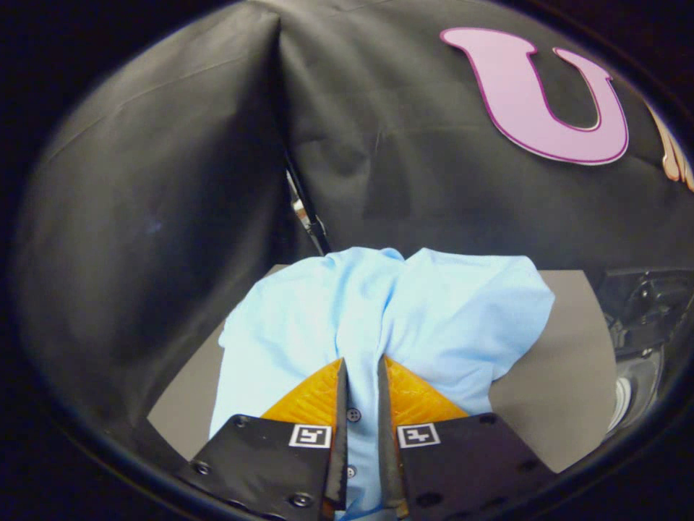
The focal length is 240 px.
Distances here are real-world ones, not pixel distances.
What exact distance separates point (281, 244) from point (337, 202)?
145 millimetres

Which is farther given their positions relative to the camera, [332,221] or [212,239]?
[332,221]

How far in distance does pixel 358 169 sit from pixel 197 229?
292mm

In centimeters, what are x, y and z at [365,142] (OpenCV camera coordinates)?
(2.7, -23.4, 36.0)

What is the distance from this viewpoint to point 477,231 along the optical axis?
1.223 ft

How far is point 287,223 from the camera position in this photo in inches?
18.20

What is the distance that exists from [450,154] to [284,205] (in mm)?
322

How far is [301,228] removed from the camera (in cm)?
49.4

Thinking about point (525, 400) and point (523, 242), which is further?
point (523, 242)

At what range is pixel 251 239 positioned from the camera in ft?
1.30

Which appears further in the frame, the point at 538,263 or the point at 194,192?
the point at 538,263

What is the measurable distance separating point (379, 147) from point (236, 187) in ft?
0.82

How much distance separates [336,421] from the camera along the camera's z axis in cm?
7.6

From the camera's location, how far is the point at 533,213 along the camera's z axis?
30.4cm

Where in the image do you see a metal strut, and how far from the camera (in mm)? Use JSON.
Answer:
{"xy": [306, 213], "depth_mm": 486}

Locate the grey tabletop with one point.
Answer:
[566, 391]

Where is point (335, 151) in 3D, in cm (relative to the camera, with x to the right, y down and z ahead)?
(-2.4, -22.6, 38.8)

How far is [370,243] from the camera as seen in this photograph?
0.48 metres

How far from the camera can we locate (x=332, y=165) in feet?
1.34

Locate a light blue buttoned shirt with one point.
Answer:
(407, 318)
